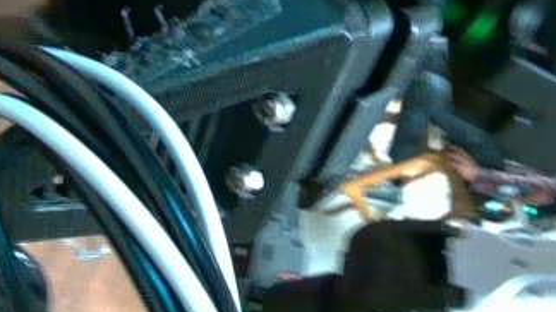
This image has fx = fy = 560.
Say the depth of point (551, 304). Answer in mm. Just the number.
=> 314
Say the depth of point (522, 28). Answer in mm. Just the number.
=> 193
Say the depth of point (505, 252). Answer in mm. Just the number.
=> 335
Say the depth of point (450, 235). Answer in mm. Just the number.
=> 350
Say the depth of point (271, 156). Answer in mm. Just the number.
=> 118
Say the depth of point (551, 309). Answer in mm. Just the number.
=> 315
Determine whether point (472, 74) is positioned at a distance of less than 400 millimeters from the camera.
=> yes
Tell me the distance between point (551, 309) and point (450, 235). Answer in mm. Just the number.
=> 67
